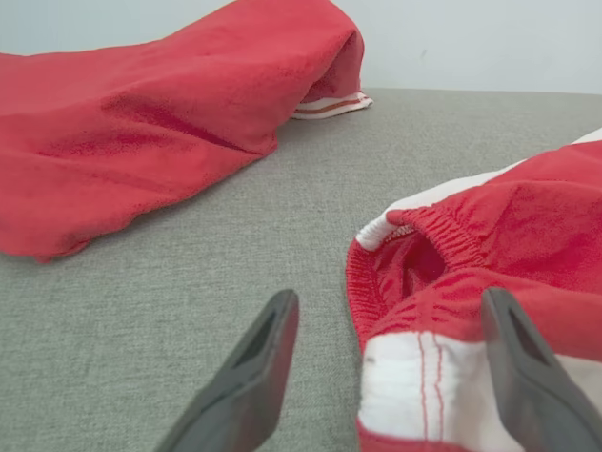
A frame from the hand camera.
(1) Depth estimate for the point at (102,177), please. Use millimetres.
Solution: That's 244 millimetres.
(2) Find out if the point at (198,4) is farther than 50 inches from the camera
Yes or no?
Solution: No.
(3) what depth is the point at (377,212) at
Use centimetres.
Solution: Maybe 26.1 centimetres.
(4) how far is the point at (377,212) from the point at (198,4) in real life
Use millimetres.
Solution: Looks like 450 millimetres.
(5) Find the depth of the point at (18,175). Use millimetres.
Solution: It's roughly 233 millimetres from the lens.
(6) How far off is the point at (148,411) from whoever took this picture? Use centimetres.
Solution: Looks like 17.1 centimetres.
